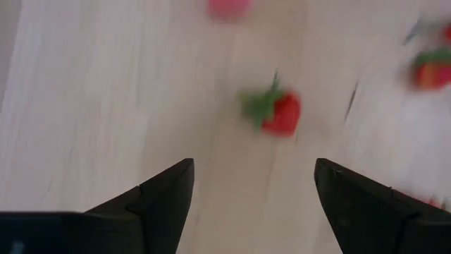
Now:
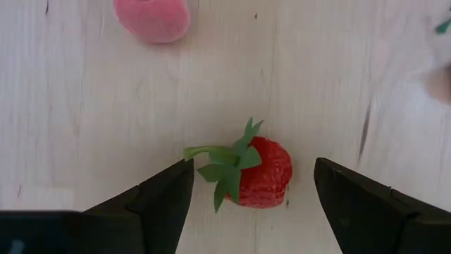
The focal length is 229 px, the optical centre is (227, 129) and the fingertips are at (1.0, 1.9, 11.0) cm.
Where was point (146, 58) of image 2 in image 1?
[212, 29]
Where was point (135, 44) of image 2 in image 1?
[205, 19]
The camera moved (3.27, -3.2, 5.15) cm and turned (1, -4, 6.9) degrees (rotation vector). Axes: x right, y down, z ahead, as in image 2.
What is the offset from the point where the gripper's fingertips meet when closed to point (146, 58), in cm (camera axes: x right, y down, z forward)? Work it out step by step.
In image 1: (212, 29)
Lens distortion: small
With the camera's turn undone = (212, 29) rotated by (-1, 4, -6.9) degrees = (216, 36)
Parallax in x = 216 - 146 = 70 px
Pixels from centre = 216 - 227 = -11 px
Depth = (focal length × move right - pixels from centre × move ahead) / parallax = (229 × 3.27 - (-11) × 5.15) / 70 = (748.83 - (-56.65)) / 70 = 805.48 / 70 = 11.5 cm
Right of the camera = (x - centre x) × depth / focal length = (146 - 227) × 11.5 / 229 = -4.1 cm
Down from the camera = (y - centre y) × depth / focal length = (58 - 129) × 11.5 / 229 = -3.6 cm
Offset = (right, down, depth) - fingertips = (-4.1, -3.6, 11.5) - (1.0, 1.9, 11.0) = (-5.1, -5.5, 0.5) cm
Between the fingers? no
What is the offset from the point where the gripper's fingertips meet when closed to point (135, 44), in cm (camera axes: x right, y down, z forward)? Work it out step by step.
In image 1: (205, 19)
Lens distortion: small
With the camera's turn undone = (205, 19) rotated by (-1, 4, -6.9) degrees = (209, 27)
Parallax in x = 209 - 135 = 74 px
Pixels from centre = 209 - 227 = -18 px
Depth = (focal length × move right - pixels from centre × move ahead) / parallax = (229 × 3.27 - (-18) × 5.15) / 74 = (748.83 - (-92.7)) / 74 = 841.53 / 74 = 11.4 cm
Right of the camera = (x - centre x) × depth / focal length = (135 - 227) × 11.4 / 229 = -4.6 cm
Down from the camera = (y - centre y) × depth / focal length = (44 - 129) × 11.4 / 229 = -4.2 cm
Offset = (right, down, depth) - fingertips = (-4.6, -4.2, 11.4) - (1.0, 1.9, 11.0) = (-5.6, -6.1, 0.4) cm
Between the fingers? no
